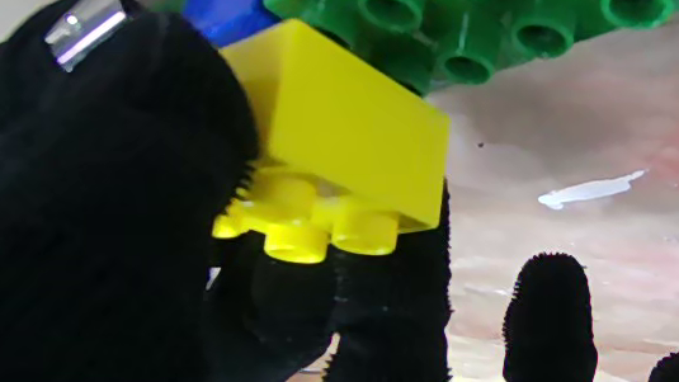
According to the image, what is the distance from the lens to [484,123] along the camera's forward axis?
17.3cm

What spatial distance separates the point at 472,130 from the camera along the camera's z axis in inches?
7.00

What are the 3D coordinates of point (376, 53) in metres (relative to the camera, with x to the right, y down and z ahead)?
(0.007, -0.022, 0.114)

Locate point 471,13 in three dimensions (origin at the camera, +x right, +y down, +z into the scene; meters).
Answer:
(0.019, -0.026, 0.100)

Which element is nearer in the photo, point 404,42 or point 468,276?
point 404,42

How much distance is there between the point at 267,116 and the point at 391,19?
0.023 metres

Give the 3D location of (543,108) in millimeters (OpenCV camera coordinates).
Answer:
(48, -20, 158)

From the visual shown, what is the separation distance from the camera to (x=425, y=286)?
12.8 cm

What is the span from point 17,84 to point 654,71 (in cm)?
11.7

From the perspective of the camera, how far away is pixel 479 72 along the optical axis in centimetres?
11.0

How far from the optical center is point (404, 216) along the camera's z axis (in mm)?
109

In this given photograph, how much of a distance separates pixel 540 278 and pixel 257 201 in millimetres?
70

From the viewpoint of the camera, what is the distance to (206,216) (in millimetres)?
78

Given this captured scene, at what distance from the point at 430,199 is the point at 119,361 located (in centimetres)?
5.8

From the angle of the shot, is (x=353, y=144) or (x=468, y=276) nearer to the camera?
(x=353, y=144)

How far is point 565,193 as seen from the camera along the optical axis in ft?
0.652

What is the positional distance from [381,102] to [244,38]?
0.022 m

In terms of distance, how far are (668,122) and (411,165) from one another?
0.076 meters

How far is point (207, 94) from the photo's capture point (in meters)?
0.085

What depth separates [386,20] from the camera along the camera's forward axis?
10.4 cm
